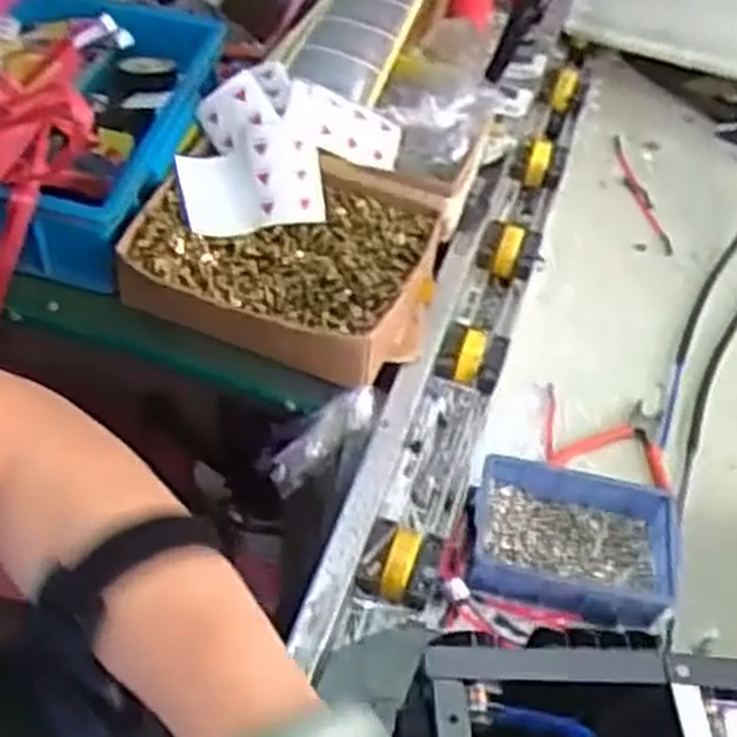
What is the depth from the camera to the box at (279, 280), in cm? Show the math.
Edges: (131, 220), (425, 327)
Actual span parallel to the image plane ≈ 24.7 cm
Span in pixels = √((425 - 131)² + (327 - 220)²) = 313 px
Focal length ≈ 950 px
Depth = focal length × actual span / span in pixels = 950 × 24.7 / 313 = 75.0 cm
